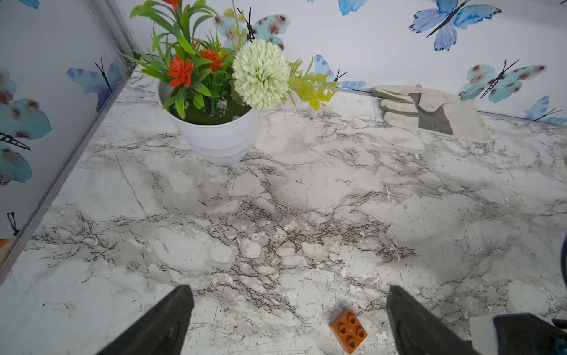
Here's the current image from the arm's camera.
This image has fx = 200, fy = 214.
gripper translation to the white flower pot at pixel (223, 142):
Left by 82 mm, then up by 13 mm, then forward by 189 mm
end effector lateral offset to the orange lego brick at pixel (351, 334):
Right by 79 mm
the orange lego brick at pixel (351, 334) up/down offset (gripper frame):
Down by 175 mm
end effector approach distance the orange lego brick at pixel (351, 334):
73 mm
